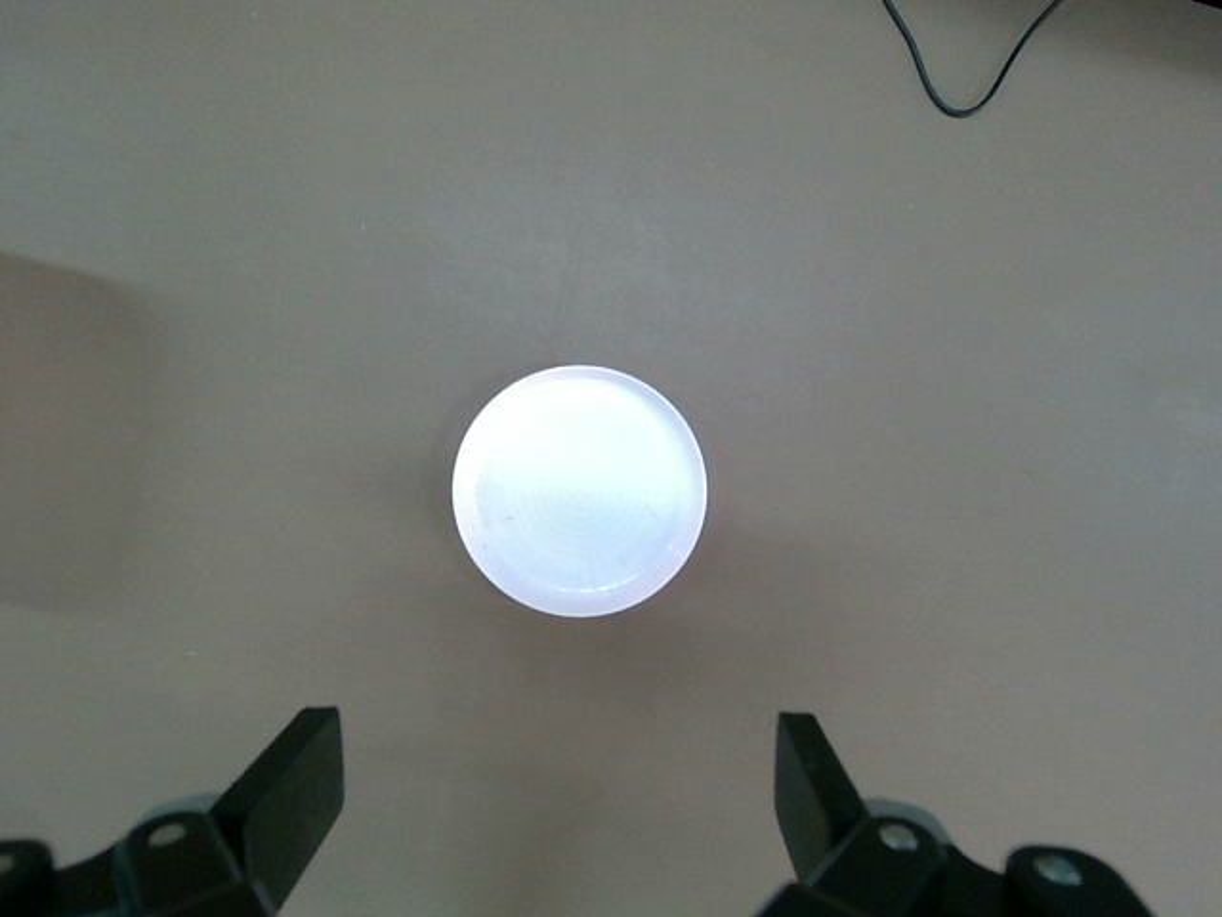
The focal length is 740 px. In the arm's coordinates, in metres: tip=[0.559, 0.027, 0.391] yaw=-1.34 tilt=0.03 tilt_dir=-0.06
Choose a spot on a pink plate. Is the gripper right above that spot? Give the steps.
Pink plate: pixel (577, 491)
Where the gripper would land: (592, 495)
Offset right in the picture ≈ -0.011 m
Offset up in the picture ≈ 0.003 m
Picture right, in the arm's axes = (cos(yaw), sin(yaw)) = (cos(-1.34), sin(-1.34)) = (0.229, -0.973)
Picture up, in the arm's axes = (-sin(yaw), cos(yaw)) = (0.973, 0.229)
Move = offset right × picture right + offset up × picture up = -0.011 × (0.229, -0.973) + 0.003 × (0.973, 0.229) = (0.000, 0.011) m
Goal = tip + move = (0.559, 0.027) + (0.000, 0.011) = (0.559, 0.038) m
Length of the move = √(0.000² + 0.011²) = 0.011 m
Lined up (within 0.02 m)? 0.011 < 0.02, so yes
